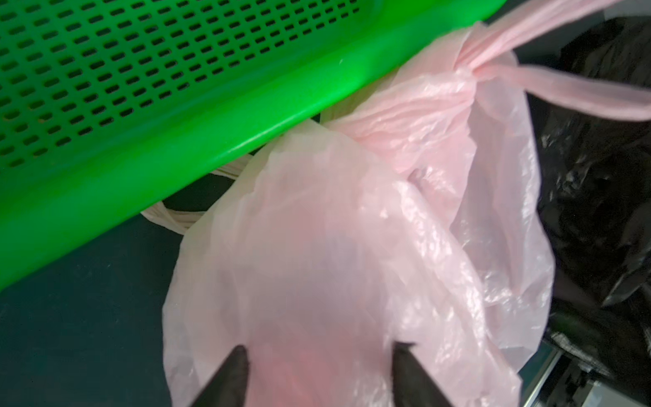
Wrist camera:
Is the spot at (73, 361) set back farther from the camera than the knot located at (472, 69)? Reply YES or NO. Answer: YES
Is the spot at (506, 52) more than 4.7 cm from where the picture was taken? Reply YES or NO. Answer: YES
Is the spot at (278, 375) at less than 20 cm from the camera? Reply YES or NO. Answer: YES
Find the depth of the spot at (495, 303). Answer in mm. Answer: It's about 163 mm away.
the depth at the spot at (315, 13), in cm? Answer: Estimated at 19.3 cm.
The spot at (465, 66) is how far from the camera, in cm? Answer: The spot at (465, 66) sits about 10.8 cm away.
